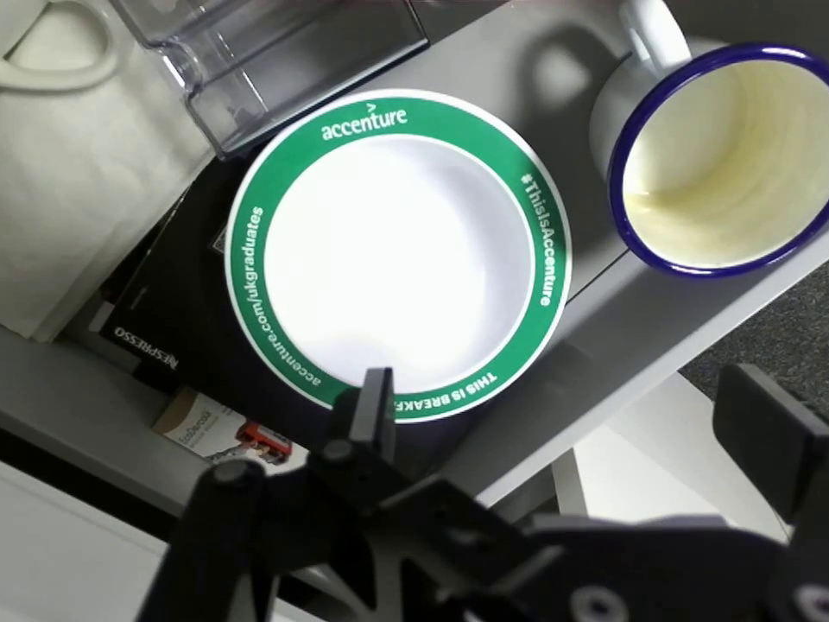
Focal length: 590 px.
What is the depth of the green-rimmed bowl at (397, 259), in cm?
27.9
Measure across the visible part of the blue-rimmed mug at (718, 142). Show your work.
True size ~ 8.7 cm
Edge pixels: (673, 271), (754, 43)
Size in pixels = sqrt((754 - 673)**2 + (271 - 43)**2) = 242 px
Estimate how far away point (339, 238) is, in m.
0.29
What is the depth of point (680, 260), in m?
0.25
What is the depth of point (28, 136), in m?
0.29
